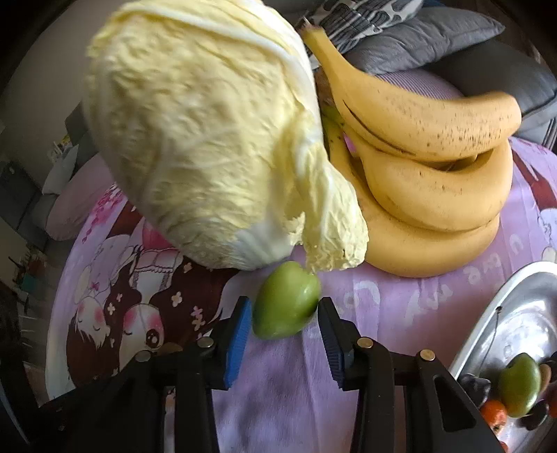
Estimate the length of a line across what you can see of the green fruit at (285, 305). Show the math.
Actual size ≈ 3.5 cm
Edges: (260, 288), (308, 320)
Apparent size = √((308 − 260)² + (320 − 288)²) = 58 px
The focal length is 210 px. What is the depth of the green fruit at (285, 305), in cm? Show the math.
Distance = focal length × actual size ÷ apparent size = 210 × 3.5 ÷ 58 = 12.7 cm
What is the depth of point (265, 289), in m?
0.126
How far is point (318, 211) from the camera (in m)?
0.064
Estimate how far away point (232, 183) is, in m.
0.064
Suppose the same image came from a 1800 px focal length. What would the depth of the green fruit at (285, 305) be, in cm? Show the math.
Distance = focal length × actual size ÷ apparent size = 1800 × 3.5 ÷ 58 = 108.6 cm
